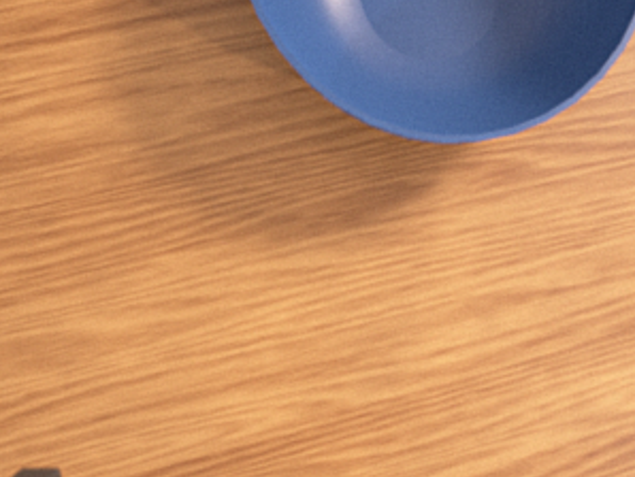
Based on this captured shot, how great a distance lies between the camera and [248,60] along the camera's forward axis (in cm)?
33.4

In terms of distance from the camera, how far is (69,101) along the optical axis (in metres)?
0.34

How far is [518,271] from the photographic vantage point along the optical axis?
12.76 inches

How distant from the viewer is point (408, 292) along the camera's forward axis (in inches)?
12.80
